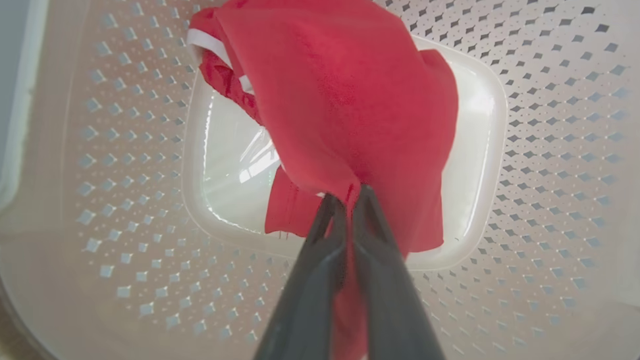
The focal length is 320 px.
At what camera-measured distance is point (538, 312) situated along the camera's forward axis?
0.198 m

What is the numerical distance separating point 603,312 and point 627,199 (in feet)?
0.226

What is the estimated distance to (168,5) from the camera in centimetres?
17.4

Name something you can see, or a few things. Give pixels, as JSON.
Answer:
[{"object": "red garment", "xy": [334, 99]}]

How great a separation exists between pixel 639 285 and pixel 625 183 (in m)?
0.061

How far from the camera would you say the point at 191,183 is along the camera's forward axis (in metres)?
0.250

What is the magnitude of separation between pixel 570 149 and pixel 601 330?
0.121 m

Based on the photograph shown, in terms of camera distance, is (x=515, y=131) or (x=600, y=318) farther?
(x=515, y=131)

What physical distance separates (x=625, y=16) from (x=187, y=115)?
0.896ft

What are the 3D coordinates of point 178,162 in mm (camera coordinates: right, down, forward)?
(-95, -12, 231)

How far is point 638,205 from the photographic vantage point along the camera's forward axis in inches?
6.51

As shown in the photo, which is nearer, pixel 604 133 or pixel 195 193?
pixel 604 133

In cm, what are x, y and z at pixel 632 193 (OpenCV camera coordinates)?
(18.6, 0.8, 17.0)

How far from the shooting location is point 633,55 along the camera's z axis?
164 millimetres

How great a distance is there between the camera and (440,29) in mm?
229

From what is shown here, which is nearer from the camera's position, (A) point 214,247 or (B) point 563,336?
(B) point 563,336

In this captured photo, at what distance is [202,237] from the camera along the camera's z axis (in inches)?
9.19

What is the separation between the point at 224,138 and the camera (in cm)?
26.3
